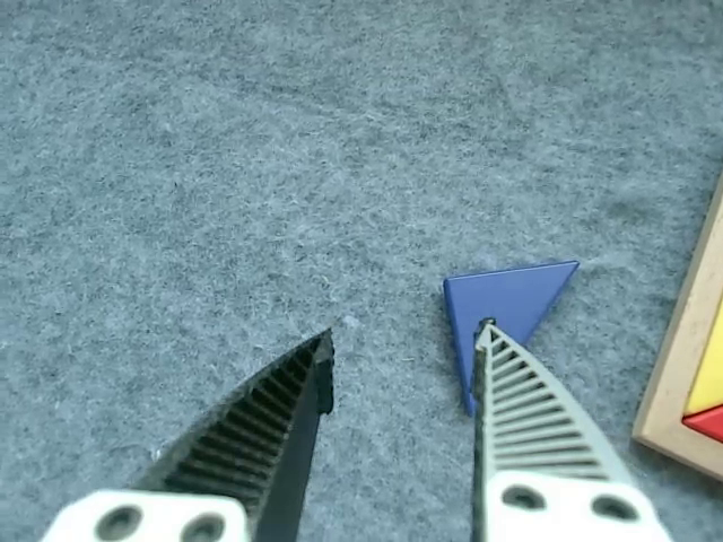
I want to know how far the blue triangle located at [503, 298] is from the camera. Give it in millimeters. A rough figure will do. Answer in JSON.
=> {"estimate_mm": 173}
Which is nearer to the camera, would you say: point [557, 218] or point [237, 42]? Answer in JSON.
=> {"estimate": "point [557, 218]"}
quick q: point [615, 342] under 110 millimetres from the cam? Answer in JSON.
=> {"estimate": false}
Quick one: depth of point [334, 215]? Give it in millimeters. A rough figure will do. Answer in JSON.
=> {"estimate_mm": 199}
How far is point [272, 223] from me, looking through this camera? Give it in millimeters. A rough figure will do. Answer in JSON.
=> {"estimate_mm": 200}
